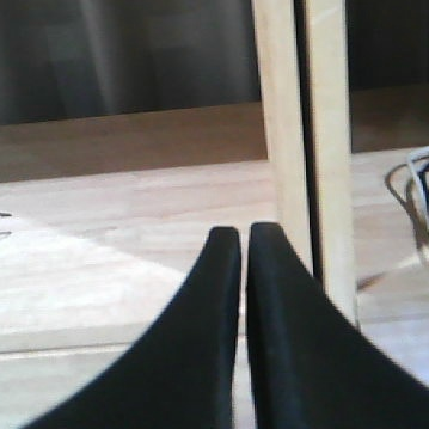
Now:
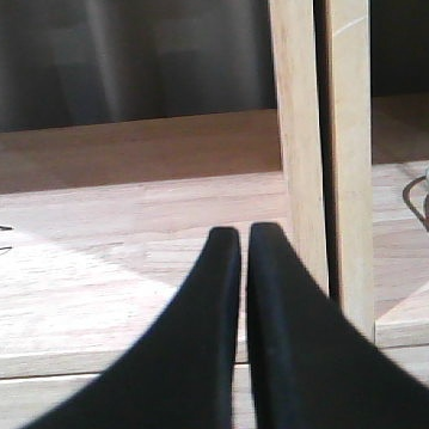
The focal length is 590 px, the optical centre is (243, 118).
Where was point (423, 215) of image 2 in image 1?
[404, 199]
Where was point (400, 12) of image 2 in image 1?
[386, 7]
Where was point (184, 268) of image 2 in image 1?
[176, 250]
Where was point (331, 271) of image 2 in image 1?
[314, 250]
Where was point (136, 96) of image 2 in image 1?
[131, 90]
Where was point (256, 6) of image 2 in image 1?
[246, 2]
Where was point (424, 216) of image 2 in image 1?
[405, 200]
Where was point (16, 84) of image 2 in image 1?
[13, 79]
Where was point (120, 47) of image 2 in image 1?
[114, 42]
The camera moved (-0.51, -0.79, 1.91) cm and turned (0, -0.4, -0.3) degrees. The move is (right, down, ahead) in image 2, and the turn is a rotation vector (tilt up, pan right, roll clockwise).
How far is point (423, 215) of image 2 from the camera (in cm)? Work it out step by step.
In image 1: (404, 199)
Lens distortion: small
With the camera's turn undone = (404, 199) rotated by (0, 0.4, 0.3) degrees = (408, 200)
Shift in x = 408 - 423 = -15 px
Pixels from centre = 408 - 243 = 165 px
Depth = (focal length * move right - pixels from centre * move ahead) / shift = (590 * (-0.51) - 165 * 1.91) / (-15) = (-300.9 - 315.15) / (-15) = -616.05 / (-15) = 41.1 cm
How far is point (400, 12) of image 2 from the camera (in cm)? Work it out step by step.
In image 1: (386, 7)
Lens distortion: small
With the camera's turn undone = (386, 7) rotated by (0, 0.4, 0.3) degrees = (391, 8)
Shift in x = 391 - 400 = -9 px, too small to triangulate
Depth by eye ~ 62.2 cm
